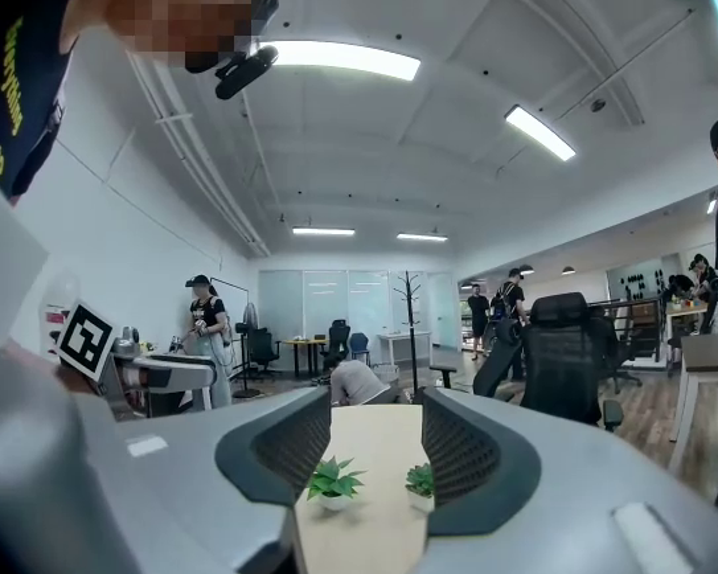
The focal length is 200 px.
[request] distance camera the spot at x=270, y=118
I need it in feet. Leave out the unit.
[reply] 7.1
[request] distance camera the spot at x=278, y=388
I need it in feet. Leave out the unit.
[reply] 10.1
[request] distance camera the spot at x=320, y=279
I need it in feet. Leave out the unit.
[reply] 16.0
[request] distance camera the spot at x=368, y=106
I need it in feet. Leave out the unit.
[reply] 6.8
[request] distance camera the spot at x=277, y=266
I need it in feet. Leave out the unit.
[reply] 15.6
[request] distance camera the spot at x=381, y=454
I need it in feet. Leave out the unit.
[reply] 1.4
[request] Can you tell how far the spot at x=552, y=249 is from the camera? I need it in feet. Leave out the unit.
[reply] 8.5
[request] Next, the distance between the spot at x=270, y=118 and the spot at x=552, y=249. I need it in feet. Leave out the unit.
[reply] 16.2
